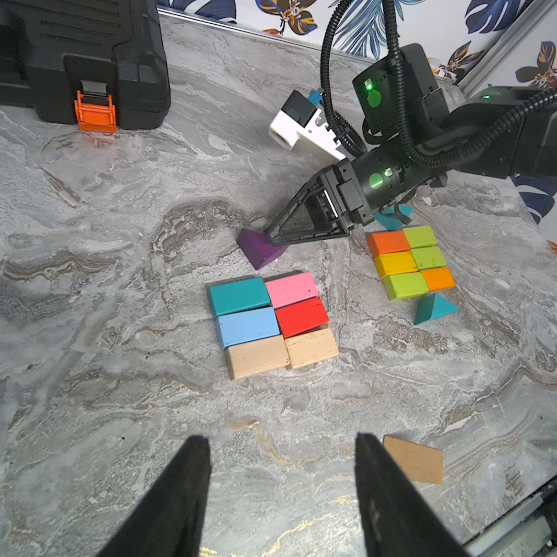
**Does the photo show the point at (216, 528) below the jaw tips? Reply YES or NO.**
YES

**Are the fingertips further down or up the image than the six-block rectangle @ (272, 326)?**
down

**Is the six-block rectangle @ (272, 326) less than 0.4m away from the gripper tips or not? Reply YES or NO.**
YES

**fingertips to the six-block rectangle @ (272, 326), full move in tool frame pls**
0.011m to the left, 0.108m down and 0.210m forward

